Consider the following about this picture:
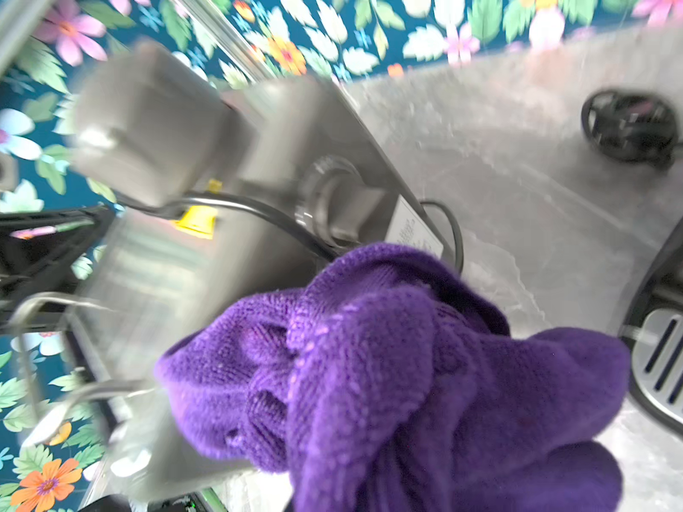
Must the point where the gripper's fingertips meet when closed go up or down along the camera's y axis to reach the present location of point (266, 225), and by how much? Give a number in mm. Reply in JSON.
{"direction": "up", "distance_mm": 63}

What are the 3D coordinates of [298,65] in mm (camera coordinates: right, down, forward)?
(-92, -390, 626)

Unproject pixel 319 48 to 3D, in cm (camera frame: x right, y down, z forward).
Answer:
(-4.2, -38.4, 56.2)

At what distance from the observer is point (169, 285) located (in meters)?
0.157

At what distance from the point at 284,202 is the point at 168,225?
0.083m

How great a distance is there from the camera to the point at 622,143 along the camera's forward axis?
265 mm

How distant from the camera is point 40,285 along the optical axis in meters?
0.204

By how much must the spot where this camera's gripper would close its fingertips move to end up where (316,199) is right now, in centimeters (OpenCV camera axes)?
(-2.0, -7.8, 6.3)

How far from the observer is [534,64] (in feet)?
1.268

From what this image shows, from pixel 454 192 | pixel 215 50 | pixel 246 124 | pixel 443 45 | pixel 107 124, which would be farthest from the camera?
pixel 215 50

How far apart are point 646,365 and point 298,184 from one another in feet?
0.968

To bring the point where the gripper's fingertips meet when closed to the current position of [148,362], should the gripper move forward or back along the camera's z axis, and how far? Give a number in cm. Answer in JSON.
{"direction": "forward", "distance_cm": 4.7}

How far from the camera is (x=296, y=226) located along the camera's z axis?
14.8cm

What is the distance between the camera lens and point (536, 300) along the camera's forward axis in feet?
0.962

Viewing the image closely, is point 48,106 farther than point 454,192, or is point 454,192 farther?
point 48,106

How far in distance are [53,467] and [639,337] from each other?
3.076 ft

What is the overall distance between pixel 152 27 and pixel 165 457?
68.2 cm

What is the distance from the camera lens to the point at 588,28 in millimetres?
346

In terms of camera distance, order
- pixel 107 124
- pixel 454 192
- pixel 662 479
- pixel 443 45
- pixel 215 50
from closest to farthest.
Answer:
pixel 107 124
pixel 662 479
pixel 454 192
pixel 443 45
pixel 215 50

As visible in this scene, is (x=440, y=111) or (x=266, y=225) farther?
(x=440, y=111)

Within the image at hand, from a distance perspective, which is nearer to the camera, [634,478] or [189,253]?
[189,253]

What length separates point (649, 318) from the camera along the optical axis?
8.68 inches

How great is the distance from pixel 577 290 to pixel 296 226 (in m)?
0.293

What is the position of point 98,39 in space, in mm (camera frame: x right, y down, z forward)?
(-402, -337, 497)

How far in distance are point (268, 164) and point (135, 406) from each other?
12.0 centimetres

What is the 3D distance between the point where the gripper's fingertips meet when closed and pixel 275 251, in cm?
7.8

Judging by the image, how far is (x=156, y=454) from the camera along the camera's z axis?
127 millimetres
